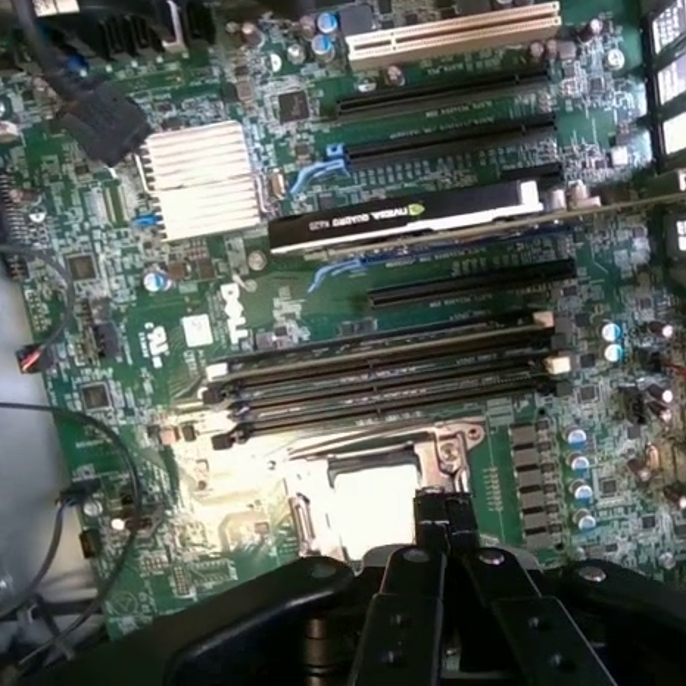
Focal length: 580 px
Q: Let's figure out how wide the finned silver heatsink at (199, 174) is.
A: around 1.7 inches
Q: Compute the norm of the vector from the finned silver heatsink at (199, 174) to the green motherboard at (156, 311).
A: around 2.5 inches
